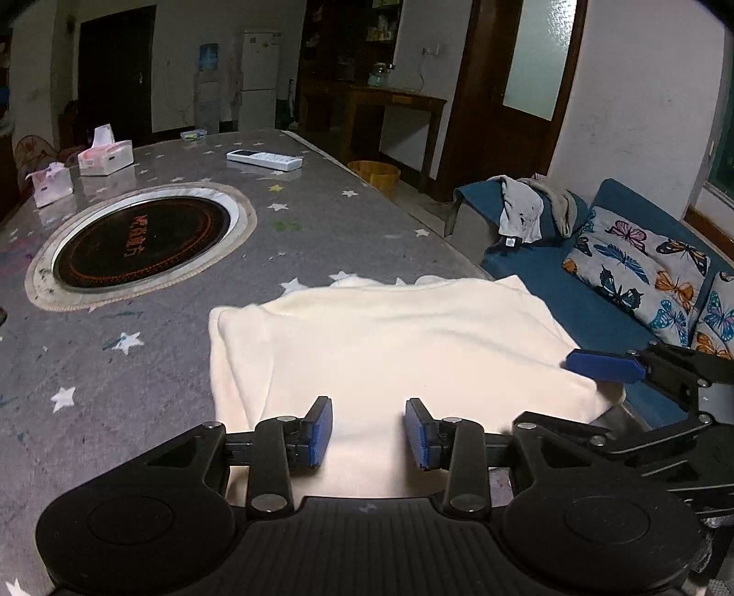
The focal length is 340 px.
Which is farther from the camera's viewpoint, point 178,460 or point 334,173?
point 334,173

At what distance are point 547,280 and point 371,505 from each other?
113.2 cm

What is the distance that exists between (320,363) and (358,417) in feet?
0.15

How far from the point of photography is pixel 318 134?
12.704 ft

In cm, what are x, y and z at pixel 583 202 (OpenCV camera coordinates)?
(94.8, -53.3, 123.1)

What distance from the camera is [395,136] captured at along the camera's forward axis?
8.604 ft

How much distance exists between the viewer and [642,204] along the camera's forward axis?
1.09 metres

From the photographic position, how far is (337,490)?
0.14 m

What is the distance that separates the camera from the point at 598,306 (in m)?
0.96

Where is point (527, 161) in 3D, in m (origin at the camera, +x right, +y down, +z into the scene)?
(1.041, -1.062, 1.900)

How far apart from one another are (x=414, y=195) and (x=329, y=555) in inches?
103.70

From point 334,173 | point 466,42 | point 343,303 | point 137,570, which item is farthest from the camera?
point 466,42

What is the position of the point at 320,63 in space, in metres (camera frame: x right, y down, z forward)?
(-0.632, -3.361, 3.458)

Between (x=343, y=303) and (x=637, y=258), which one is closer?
(x=343, y=303)

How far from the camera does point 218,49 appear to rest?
9.873 ft

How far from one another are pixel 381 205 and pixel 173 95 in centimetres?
466.7

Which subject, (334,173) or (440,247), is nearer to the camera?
(440,247)

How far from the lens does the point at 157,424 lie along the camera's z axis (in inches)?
6.58

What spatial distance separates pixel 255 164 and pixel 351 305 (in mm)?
449

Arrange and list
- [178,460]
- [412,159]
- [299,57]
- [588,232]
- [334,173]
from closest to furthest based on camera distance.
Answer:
[178,460]
[334,173]
[588,232]
[412,159]
[299,57]

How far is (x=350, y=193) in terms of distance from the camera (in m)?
0.47

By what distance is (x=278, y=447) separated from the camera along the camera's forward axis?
8.5 centimetres

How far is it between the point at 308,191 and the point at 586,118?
1.68 meters
